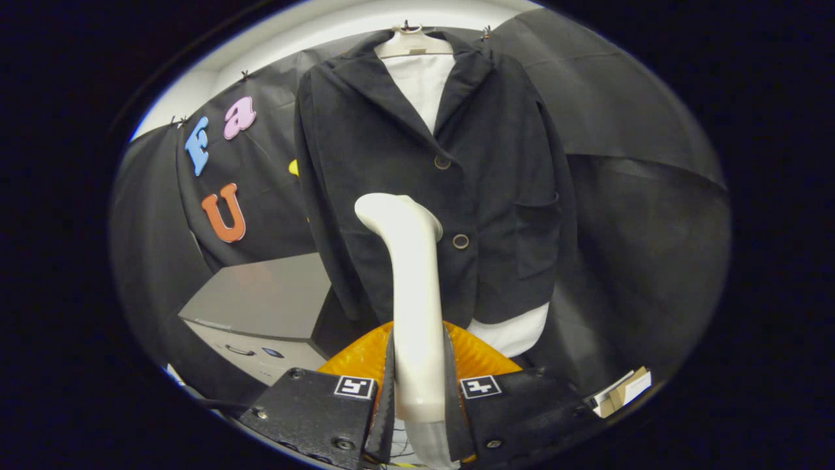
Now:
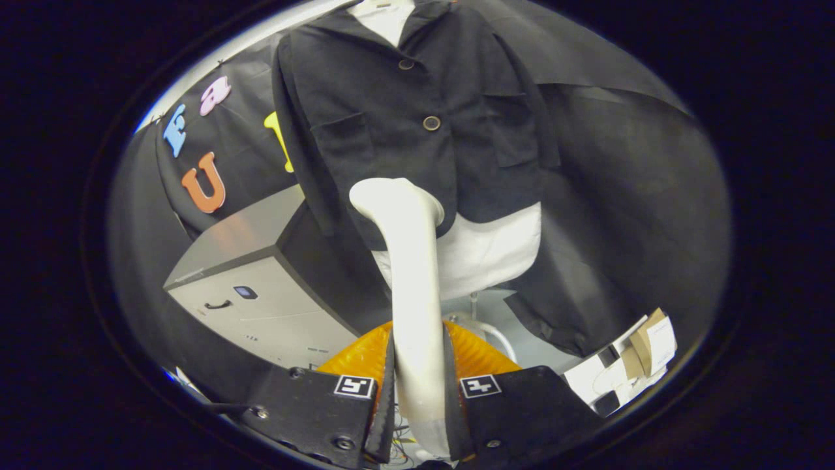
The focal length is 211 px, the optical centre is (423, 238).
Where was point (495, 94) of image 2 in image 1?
[529, 203]
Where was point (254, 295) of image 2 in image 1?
[281, 356]
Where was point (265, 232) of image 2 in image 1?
[294, 314]
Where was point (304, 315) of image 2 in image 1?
hidden
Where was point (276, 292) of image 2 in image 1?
[304, 363]
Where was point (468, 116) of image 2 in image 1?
[498, 230]
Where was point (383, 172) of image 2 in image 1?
hidden
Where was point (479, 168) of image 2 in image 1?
[499, 280]
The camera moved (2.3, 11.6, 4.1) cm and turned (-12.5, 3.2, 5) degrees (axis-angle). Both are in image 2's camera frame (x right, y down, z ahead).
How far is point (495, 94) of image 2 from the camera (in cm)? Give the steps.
Same point in image 1: (529, 203)
Lens distortion: too large to triangulate
Depth: about 24.2 cm
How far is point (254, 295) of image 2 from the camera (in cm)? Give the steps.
Same point in image 1: (281, 356)
Lens distortion: too large to triangulate
Depth: about 26.1 cm
